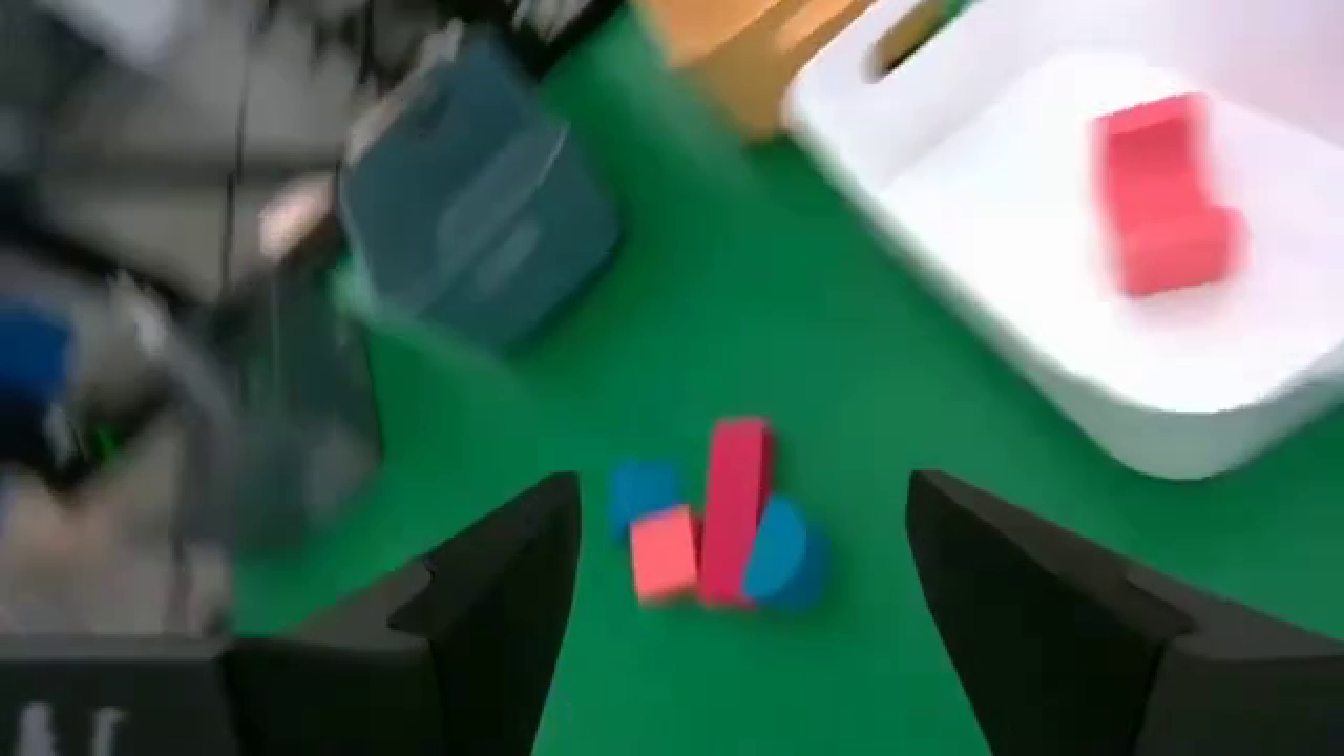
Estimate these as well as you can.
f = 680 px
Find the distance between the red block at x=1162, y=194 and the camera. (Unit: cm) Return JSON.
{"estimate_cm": 22.7}

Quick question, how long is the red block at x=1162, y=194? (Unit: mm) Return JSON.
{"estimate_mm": 68}

